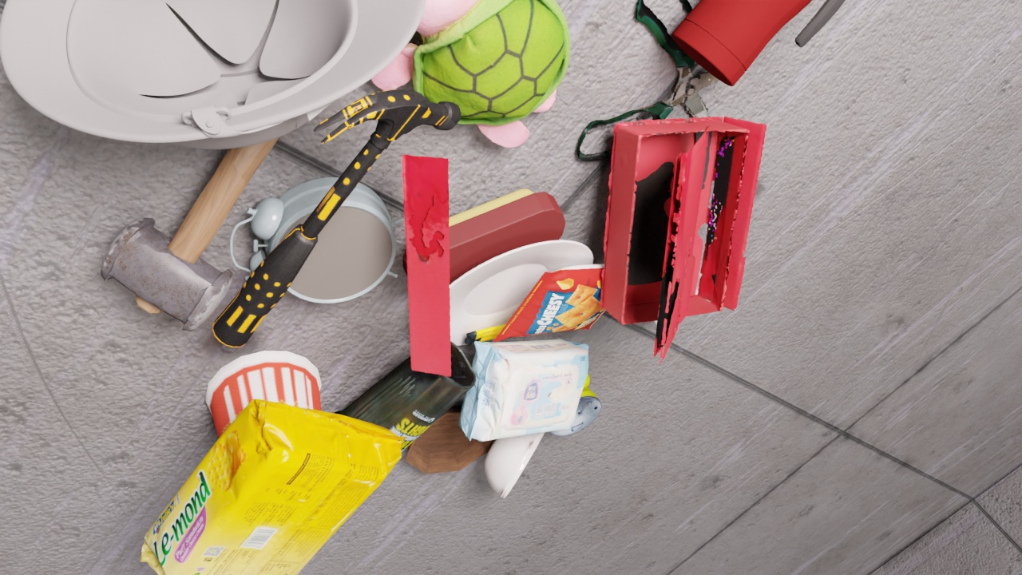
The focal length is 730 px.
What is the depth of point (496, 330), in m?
0.896
